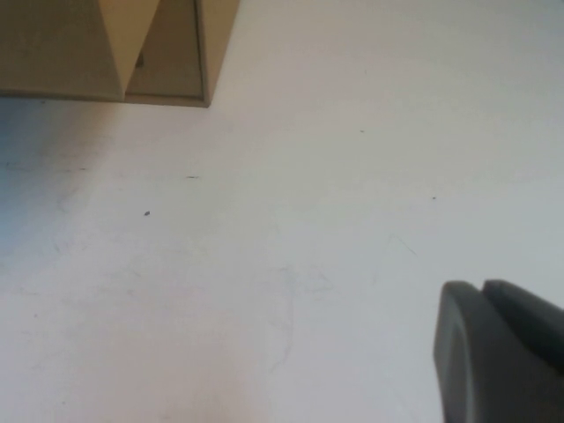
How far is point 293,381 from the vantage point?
0.842 ft

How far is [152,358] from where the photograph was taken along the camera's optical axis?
266 mm

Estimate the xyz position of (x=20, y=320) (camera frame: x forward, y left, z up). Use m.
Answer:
(0.285, 0.135, -0.055)

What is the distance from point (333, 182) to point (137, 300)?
15.6cm

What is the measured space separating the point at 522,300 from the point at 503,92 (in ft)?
1.347

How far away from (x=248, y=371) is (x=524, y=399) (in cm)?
20.3

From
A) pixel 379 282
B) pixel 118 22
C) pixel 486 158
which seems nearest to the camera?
pixel 118 22

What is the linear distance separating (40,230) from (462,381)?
0.300m

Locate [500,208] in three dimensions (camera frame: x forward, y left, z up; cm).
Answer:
(35.0, -14.7, 0.6)

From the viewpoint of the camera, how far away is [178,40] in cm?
42.2

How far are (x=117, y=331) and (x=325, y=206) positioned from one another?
0.152 metres

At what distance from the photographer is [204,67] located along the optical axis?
0.435 meters

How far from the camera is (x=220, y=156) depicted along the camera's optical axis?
396mm

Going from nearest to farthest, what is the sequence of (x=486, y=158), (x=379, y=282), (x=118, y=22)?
(x=118, y=22)
(x=379, y=282)
(x=486, y=158)

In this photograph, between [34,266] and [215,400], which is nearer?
[215,400]

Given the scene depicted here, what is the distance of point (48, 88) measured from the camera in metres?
0.242

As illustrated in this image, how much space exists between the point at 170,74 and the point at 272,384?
0.285 meters

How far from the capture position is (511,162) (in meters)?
0.388

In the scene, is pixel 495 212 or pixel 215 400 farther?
pixel 495 212

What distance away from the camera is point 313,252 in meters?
0.320

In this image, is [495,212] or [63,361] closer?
[63,361]

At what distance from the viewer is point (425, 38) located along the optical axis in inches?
21.53

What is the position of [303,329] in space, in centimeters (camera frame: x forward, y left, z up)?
(27.9, -1.5, -5.9)
